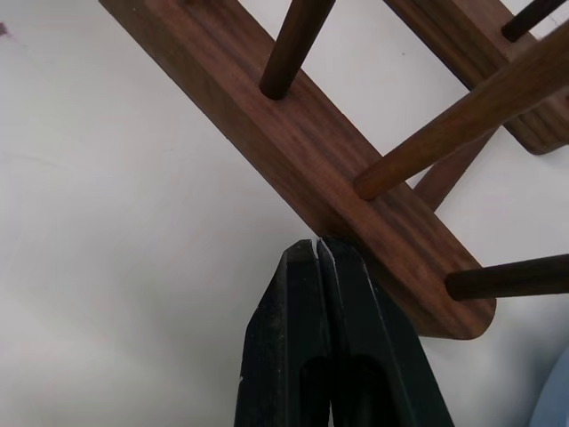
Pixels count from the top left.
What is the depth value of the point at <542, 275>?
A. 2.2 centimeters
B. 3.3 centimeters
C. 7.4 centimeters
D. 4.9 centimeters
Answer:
C. 7.4 centimeters
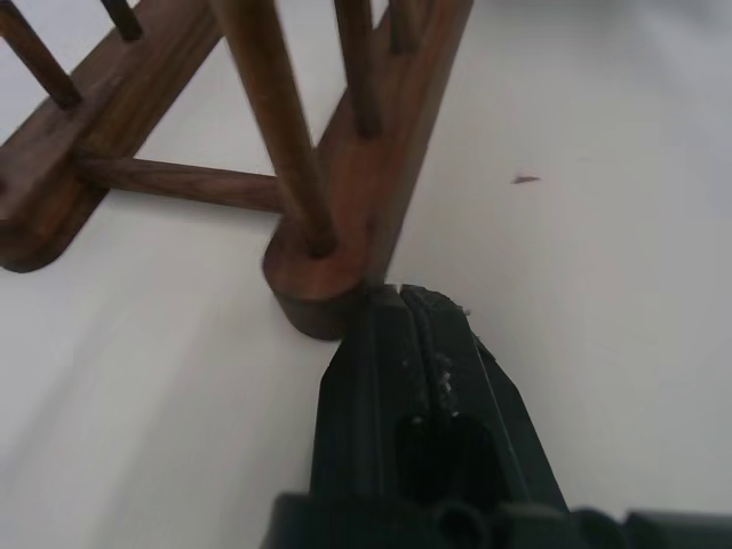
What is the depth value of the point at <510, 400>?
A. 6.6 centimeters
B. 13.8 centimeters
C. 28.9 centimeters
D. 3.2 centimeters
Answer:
A. 6.6 centimeters
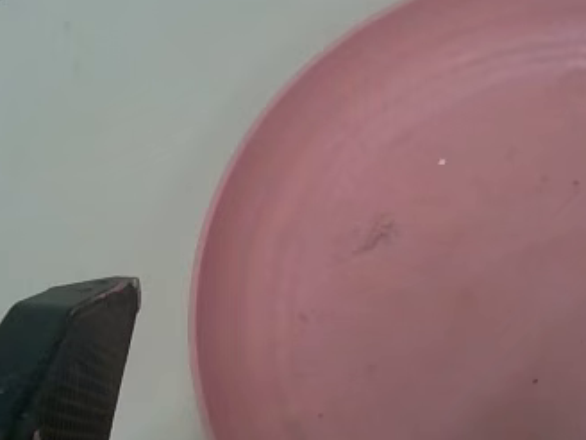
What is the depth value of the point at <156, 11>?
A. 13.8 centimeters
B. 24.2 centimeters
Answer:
B. 24.2 centimeters
